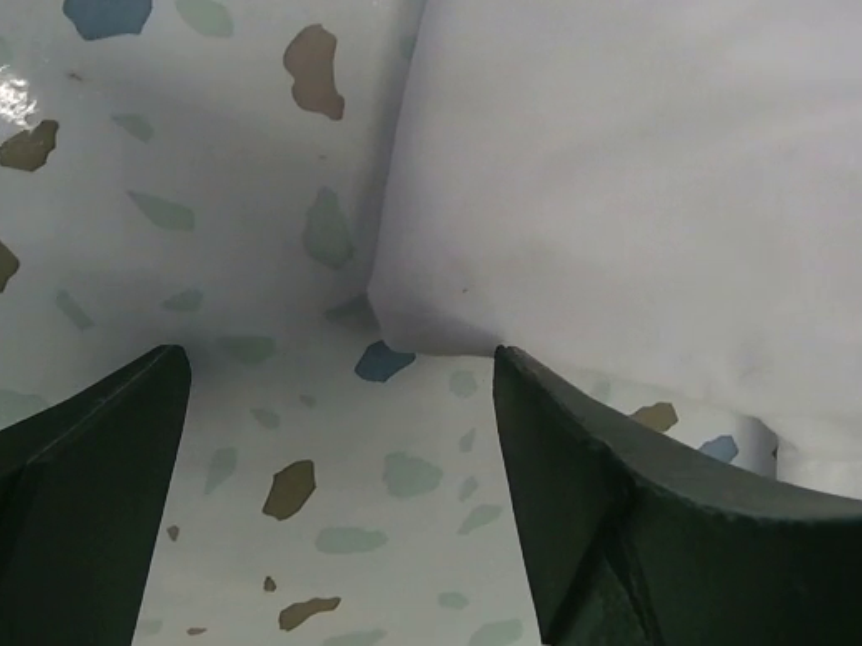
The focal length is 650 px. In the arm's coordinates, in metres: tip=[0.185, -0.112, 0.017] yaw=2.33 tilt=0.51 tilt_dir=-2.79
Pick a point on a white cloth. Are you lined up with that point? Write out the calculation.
White cloth: at (641, 180)
Going straight down, the gripper lands at: (330, 336)
Gap right in the image ≈ 0.079 m
Gap up in the image ≈ 0.035 m
Image right, in the arm's axes = (cos(yaw), sin(yaw)) = (cos(2.33), sin(2.33)) = (-0.688, 0.725)
Image up, in the arm's axes = (-sin(yaw), cos(yaw)) = (-0.725, -0.688)
Move = gap right · image right + gap up · image up = 0.079 · (-0.688, 0.725) + 0.035 · (-0.725, -0.688) = (-0.080, 0.033) m
New position = tip + move = (0.185, -0.112) + (-0.080, 0.033) = (0.105, -0.079) m
Length of the move = √((-0.080)² + 0.033²) = 0.087 m
Lined up (within 0.02 m)? 0.087 ≥ 0.02, so no
